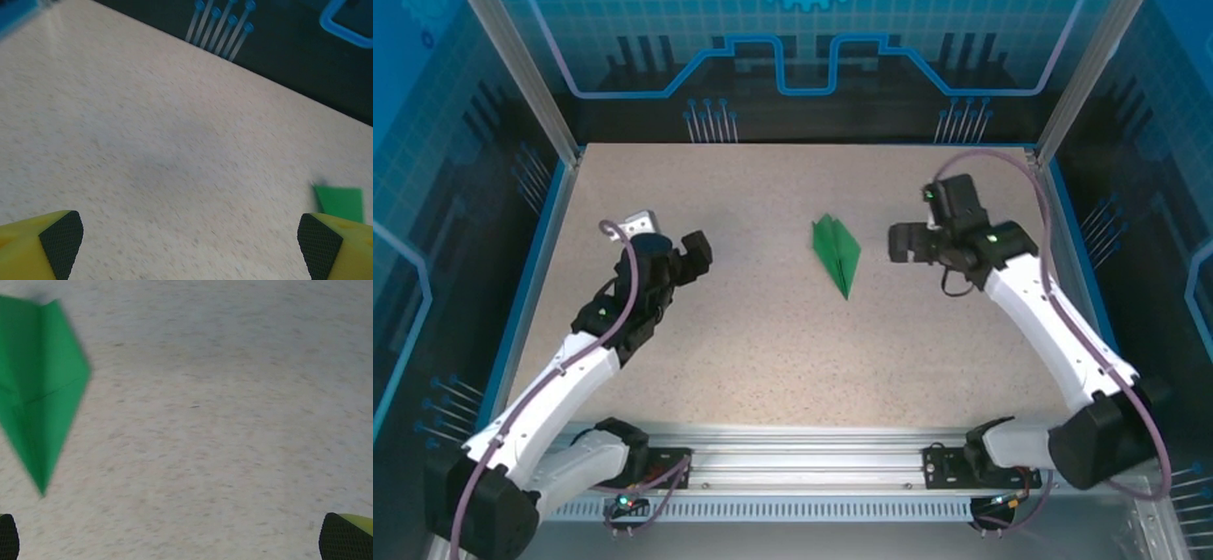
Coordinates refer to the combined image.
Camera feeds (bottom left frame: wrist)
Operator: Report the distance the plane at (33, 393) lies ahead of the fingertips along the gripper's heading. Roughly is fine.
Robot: 22 cm
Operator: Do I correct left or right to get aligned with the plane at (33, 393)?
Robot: left
